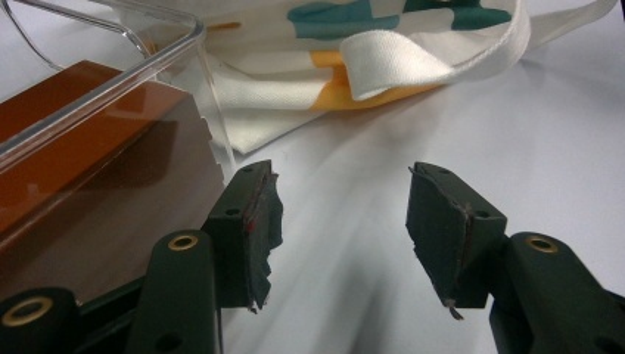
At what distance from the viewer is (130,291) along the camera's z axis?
63 mm

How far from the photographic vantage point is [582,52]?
0.230 metres

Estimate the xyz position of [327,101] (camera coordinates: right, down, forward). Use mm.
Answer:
(7, -37, 155)

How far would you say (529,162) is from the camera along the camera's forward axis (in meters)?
0.162

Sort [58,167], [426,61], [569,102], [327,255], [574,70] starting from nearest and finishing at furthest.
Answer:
[58,167]
[426,61]
[327,255]
[569,102]
[574,70]

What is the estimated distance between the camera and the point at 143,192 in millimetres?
95

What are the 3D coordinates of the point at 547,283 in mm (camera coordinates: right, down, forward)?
(41, 19, 56)

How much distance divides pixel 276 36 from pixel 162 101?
3.33 inches

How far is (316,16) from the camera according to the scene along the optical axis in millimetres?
162

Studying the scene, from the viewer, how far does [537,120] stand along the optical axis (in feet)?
0.598

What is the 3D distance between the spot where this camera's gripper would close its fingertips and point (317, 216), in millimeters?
30

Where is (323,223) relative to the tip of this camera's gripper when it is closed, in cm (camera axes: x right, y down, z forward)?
(-0.5, 1.2, 2.5)

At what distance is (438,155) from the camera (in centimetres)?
16.4

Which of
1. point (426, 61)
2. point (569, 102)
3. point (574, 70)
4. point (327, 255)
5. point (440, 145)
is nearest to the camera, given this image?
point (426, 61)

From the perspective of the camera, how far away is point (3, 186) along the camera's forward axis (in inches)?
2.86

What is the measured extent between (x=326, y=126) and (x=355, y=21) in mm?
56

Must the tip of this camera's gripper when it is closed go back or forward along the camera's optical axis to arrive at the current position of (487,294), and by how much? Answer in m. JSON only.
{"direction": "back", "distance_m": 0.039}

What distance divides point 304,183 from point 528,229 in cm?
10.0

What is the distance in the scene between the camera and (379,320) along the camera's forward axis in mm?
113

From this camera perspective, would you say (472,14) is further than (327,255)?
Yes

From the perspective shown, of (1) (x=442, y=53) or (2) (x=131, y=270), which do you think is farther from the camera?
(1) (x=442, y=53)

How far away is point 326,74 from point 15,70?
22.5cm

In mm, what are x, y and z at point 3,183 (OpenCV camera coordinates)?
(-71, 1, 73)

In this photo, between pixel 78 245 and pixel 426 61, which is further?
pixel 426 61

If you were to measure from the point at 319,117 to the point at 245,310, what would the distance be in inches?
4.34

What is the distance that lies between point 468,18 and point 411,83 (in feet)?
0.445

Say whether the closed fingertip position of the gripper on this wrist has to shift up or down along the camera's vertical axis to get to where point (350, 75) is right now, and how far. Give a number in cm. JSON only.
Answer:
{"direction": "up", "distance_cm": 4.7}
